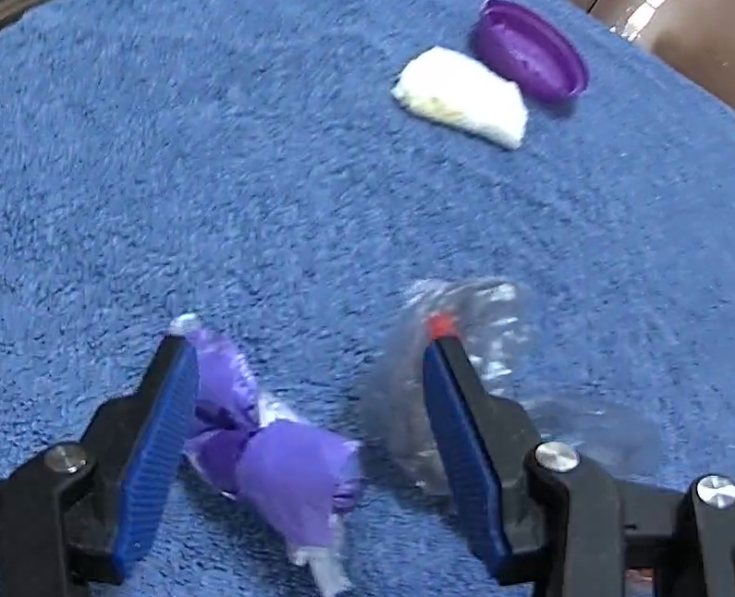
Tell me which of the spot at <455, 524> and the spot at <734, 569> is more distant from the lens. Use a full sentence. Checking the spot at <455, 524> against the spot at <734, 569>, the farther from the camera turns out to be the spot at <455, 524>.
Give the depth of the spot at <25, 122> relative to the camera. Use a full sentence. Seen from the camera, the spot at <25, 122> lies at a depth of 17.7 cm.
By how much does the camera's distance to the spot at <701, 225> exceed its distance to the spot at <587, 249>? Use a full sentence. The spot at <701, 225> is more remote from the camera than the spot at <587, 249> by 7.0 cm.
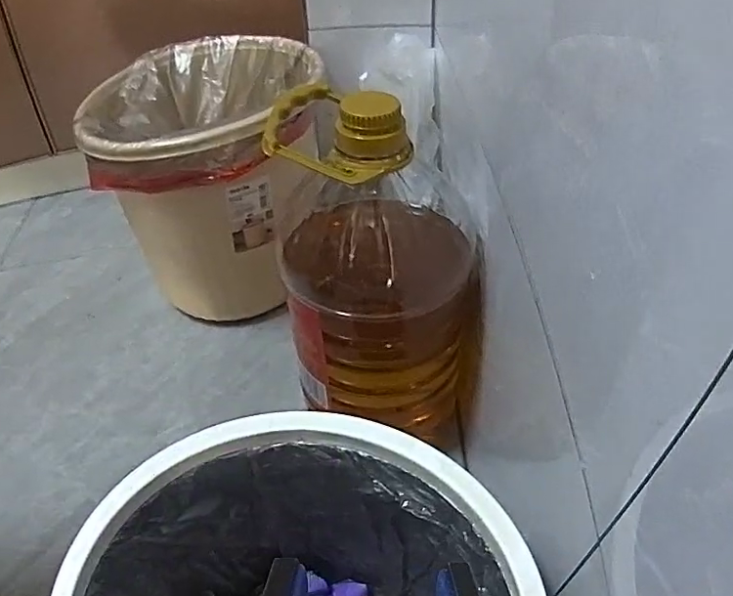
Tell me which of the spot at <143, 362> and the spot at <256, 169> is more distant from the lens. Use a full sentence. Checking the spot at <143, 362> against the spot at <256, 169>, the farther from the camera turns out to be the spot at <143, 362>.
Give the depth of the spot at <587, 592> relative to the camera. Use a full sentence. Seen from the camera, the spot at <587, 592> lies at a depth of 23.6 cm.
By how much does the camera's distance to the spot at <333, 31> exceed its distance to the spot at <454, 213>? Use a full sentence. The spot at <333, 31> is more remote from the camera than the spot at <454, 213> by 16.0 cm.
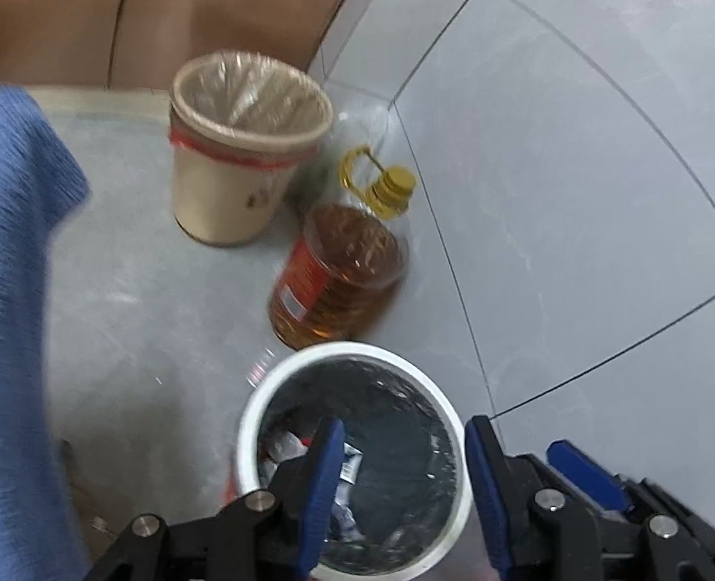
Tell me which of the spot at <122, 346> and the spot at <656, 224> is more distant from the lens. Use a full sentence. Checking the spot at <122, 346> against the spot at <656, 224>, the farther from the camera turns out to be the spot at <122, 346>.
Give the depth of the spot at <346, 395> relative to the camera. Use a full sentence. Seen from the camera, the spot at <346, 395> lies at a depth of 46.4 cm.
